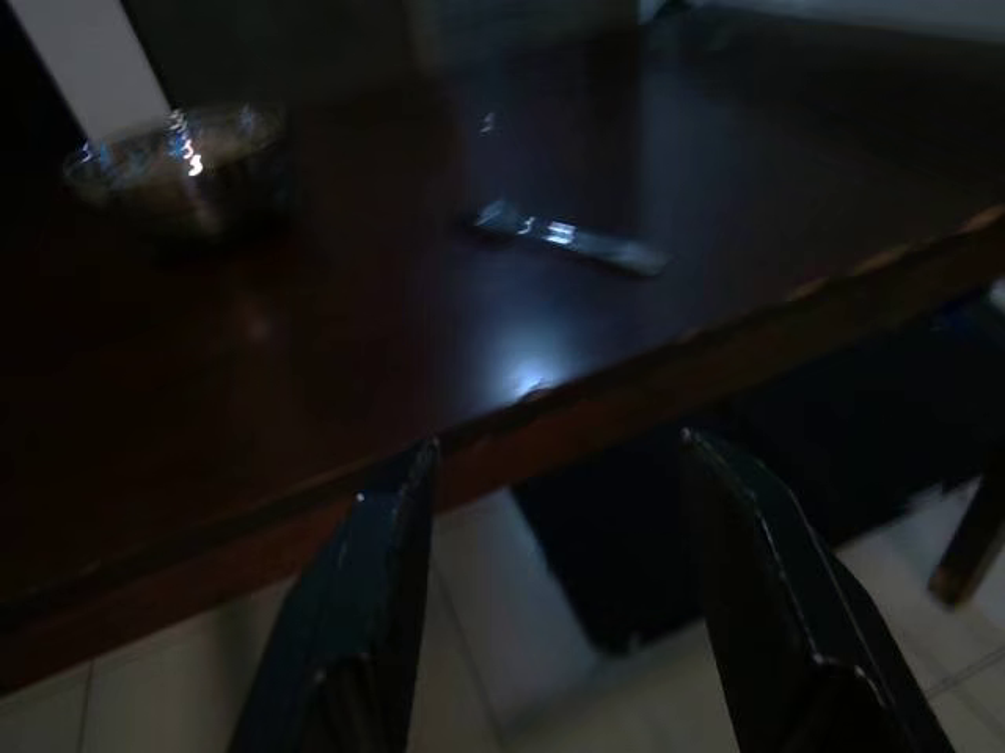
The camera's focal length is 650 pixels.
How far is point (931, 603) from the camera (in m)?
0.90
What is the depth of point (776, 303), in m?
0.34
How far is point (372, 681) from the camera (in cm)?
6.7
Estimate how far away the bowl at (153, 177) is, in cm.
46.3
